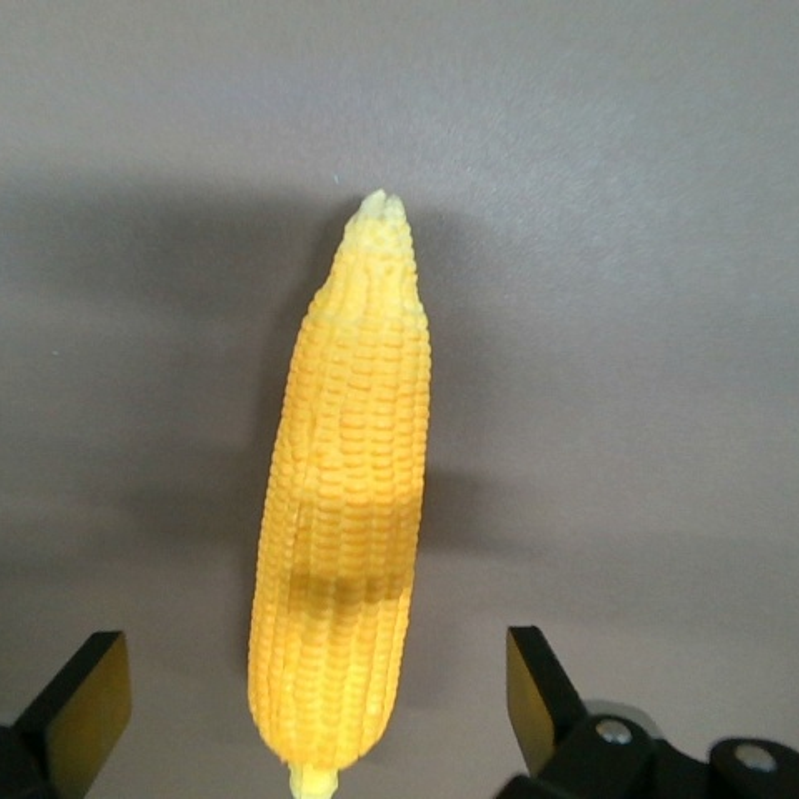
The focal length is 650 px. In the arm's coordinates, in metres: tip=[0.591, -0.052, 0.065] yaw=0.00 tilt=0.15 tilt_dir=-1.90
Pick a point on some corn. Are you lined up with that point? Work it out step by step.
Corn: pixel (337, 545)
Spot straight below the gripper: (326, 593)
Error right in the picture ≈ 0.003 m
Error up in the picture ≈ 0.015 m
Picture right, in the arm's axes = (cos(yaw), sin(yaw)) = (cos(0.00), sin(0.00)) = (1.000, 0.000)
Picture up, in the arm's axes = (-sin(yaw), cos(yaw)) = (0.000, 1.000)
Move = error right × picture right + error up × picture up = 0.003 × (1.000, 0.000) + 0.015 × (0.000, 1.000) = (0.003, 0.015) m
Target = tip + move = (0.591, -0.052) + (0.003, 0.015) = (0.594, -0.037) m
Length of the move = √(0.003² + 0.015²) = 0.015 m
Lined up (within 0.02 m)? 0.015 < 0.02, so yes
